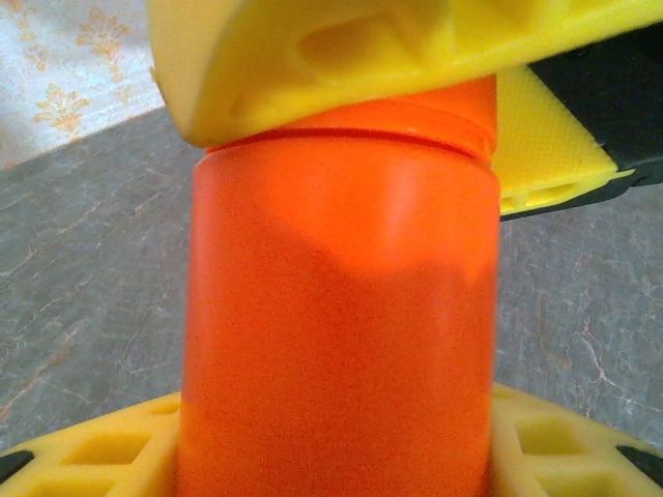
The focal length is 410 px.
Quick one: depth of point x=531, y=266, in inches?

Roughly 14.9 inches from the viewpoint.

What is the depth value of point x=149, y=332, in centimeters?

The depth is 30.7 centimeters.

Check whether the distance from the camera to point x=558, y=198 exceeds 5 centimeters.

yes

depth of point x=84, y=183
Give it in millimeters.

That's 420 millimeters.

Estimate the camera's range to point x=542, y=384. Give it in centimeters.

Around 29.9 centimeters.

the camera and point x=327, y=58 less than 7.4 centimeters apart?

yes

